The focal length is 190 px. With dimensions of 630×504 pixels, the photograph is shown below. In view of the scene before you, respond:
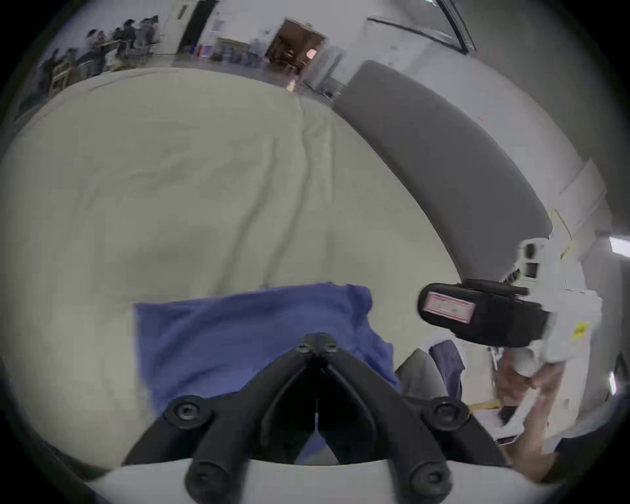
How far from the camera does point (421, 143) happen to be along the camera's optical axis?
2.299ft

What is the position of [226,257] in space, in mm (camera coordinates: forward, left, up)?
(212, 108, -5)

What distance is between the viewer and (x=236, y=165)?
0.304 m

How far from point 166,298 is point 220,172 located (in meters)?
0.224

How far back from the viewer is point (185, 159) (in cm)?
24.9

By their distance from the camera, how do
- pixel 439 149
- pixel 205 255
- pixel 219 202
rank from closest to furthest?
pixel 205 255
pixel 219 202
pixel 439 149

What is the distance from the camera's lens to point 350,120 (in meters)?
1.012

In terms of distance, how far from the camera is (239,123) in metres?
0.391

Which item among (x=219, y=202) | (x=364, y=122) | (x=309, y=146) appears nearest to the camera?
(x=219, y=202)

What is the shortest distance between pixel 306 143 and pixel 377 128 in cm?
64.3

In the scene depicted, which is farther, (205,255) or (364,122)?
(364,122)

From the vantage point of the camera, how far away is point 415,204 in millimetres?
763

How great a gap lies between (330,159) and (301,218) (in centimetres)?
31.1

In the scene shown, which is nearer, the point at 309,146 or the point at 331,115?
the point at 309,146

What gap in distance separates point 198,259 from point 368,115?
3.872 ft

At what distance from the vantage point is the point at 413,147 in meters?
0.737

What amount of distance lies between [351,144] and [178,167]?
71.6 cm

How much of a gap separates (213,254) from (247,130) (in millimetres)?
369

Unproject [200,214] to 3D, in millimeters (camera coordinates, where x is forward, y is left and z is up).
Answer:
(220, 155, 51)

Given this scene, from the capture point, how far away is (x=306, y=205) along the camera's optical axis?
342 millimetres

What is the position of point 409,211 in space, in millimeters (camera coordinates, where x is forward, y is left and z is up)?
(664, -372, 163)

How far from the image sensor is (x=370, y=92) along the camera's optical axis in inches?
33.02

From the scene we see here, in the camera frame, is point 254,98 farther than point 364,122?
No
